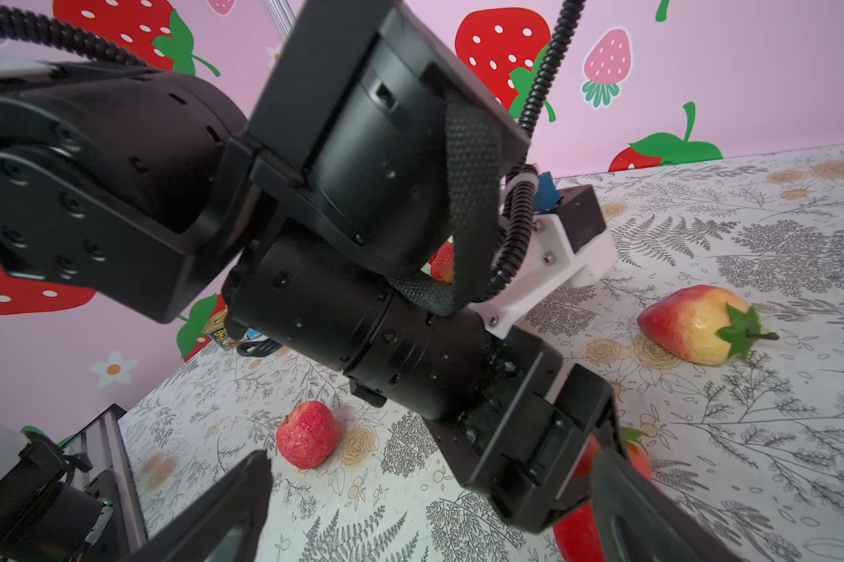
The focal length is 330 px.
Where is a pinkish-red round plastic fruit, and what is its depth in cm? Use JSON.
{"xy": [306, 434], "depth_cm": 30.5}
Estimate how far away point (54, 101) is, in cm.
8.3
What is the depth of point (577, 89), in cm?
53.0
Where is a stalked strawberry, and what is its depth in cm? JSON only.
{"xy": [704, 323], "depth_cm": 23.1}
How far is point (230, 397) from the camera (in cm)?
48.4
